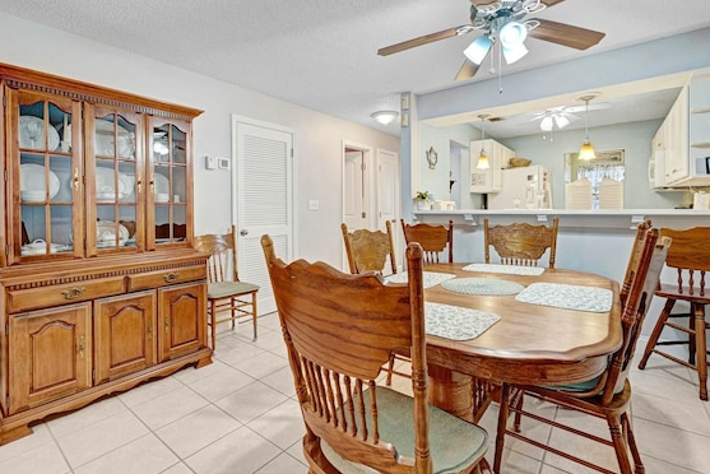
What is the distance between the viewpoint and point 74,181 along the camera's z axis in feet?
7.07

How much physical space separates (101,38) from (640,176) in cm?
690

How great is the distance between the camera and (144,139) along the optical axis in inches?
97.3

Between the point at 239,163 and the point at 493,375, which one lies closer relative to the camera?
the point at 493,375

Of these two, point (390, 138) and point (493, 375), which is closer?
point (493, 375)

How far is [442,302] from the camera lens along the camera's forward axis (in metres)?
1.46

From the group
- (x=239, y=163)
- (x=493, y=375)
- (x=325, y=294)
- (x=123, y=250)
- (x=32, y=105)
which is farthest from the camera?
(x=239, y=163)

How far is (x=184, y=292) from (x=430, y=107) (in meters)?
2.98

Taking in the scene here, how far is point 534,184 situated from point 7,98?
226 inches

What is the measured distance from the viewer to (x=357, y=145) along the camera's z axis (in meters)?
5.17

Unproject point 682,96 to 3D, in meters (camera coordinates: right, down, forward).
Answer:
(2.78, -1.19, 3.08)

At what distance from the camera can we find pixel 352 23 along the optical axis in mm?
2447

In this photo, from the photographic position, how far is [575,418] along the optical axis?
1928 millimetres

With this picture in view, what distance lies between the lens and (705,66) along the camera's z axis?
2579mm

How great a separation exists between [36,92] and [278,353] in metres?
2.23

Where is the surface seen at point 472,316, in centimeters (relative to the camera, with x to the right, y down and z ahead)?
(41, 28, 126)

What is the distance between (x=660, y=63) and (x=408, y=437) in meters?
3.31

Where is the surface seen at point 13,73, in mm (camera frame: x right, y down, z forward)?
(-1745, -835, 1896)

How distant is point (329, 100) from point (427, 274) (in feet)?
8.98

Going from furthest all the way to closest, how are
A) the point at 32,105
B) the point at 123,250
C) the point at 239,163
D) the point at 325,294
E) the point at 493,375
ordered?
the point at 239,163 > the point at 123,250 > the point at 32,105 > the point at 493,375 > the point at 325,294

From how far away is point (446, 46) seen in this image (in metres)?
2.78

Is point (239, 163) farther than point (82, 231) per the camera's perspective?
Yes

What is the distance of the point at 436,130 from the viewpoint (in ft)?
14.7
